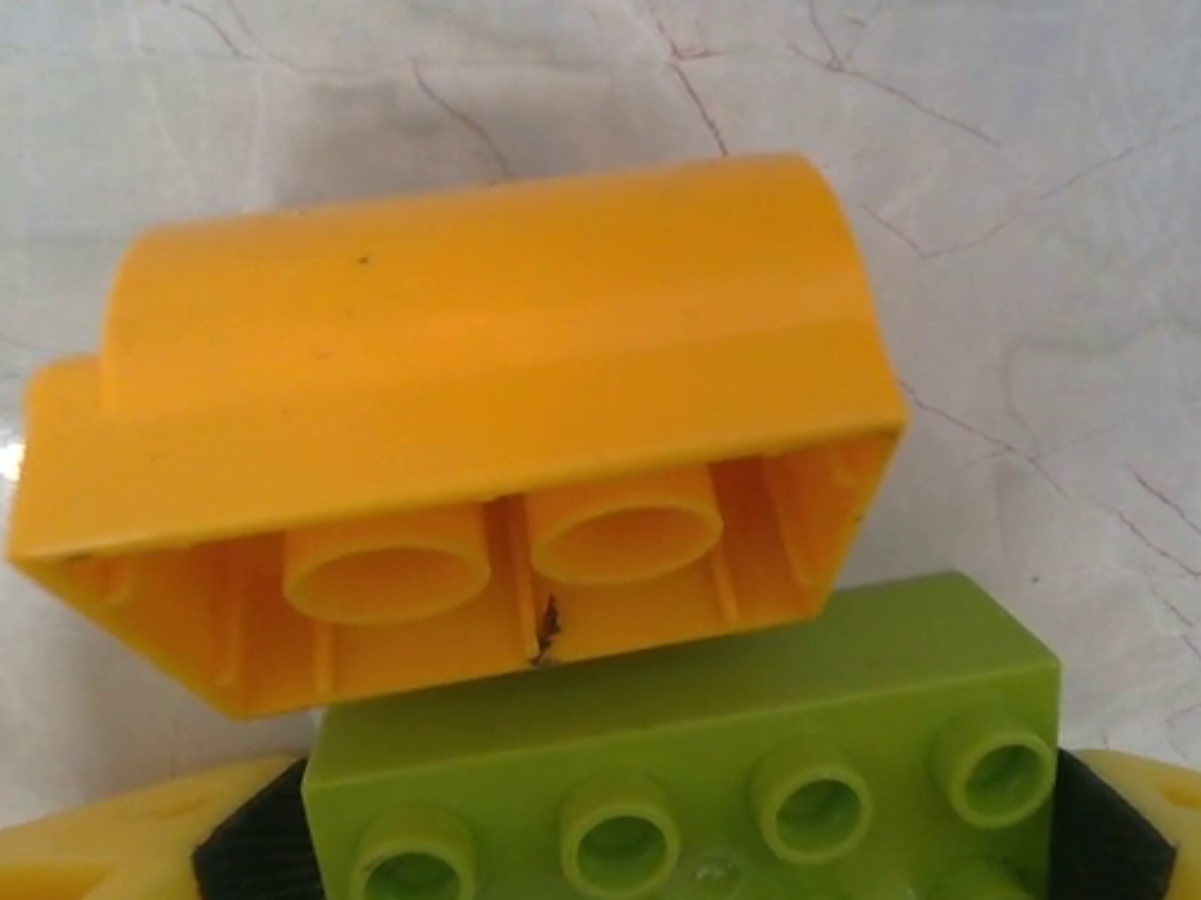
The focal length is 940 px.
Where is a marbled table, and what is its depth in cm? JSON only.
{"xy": [1163, 158], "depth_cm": 8.9}
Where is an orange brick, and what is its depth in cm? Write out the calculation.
Location: (471, 397)
Edge pixels: (13, 496), (901, 385)
Span in the image = sqrt((901 - 13)^2 + (496 - 385)^2) = 895 px
Physical span: about 4.7 cm
Depth = focal length * physical span / span in the image = 940 * 4.7 / 895 = 4.9 cm
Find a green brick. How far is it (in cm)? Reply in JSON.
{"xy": [710, 791], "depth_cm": 7.9}
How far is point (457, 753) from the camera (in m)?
0.076
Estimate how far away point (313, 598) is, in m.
0.061
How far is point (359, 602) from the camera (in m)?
0.064
